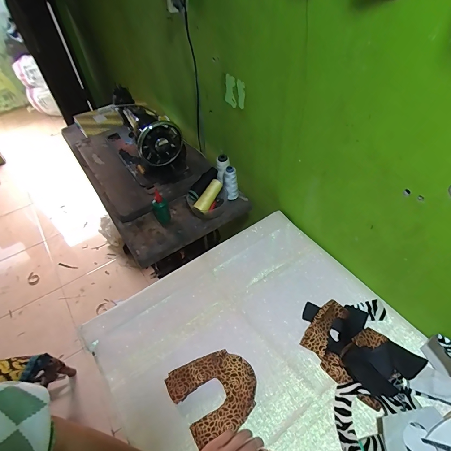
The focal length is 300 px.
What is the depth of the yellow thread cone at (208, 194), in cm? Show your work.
Endpoints: (220, 181), (199, 210)
Actual size ≈ 10.9 cm
Size in pixels = √((220 - 199)² + (210 - 181)²) = 36 px
Distance = focal length × actual size / size in pixels = 300 × 10.9 / 36 = 90.8 cm
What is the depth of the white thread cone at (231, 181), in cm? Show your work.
Endpoints: (228, 166), (233, 200)
Actual size ≈ 10.7 cm
Size in pixels = √((233 - 228)² + (200 - 166)²) = 34 px
Distance = focal length × actual size / size in pixels = 300 × 10.7 / 34 = 94.4 cm
